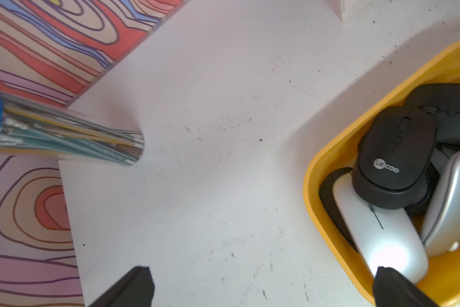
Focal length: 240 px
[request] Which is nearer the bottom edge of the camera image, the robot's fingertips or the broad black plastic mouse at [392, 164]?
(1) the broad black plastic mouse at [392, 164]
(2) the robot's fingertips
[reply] 2
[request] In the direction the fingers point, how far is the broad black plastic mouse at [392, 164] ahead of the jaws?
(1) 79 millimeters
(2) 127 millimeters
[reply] 2
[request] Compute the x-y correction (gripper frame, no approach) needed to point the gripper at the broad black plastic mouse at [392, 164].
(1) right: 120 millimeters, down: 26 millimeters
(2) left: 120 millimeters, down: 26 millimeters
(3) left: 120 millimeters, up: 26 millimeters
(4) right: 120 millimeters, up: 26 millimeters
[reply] 1
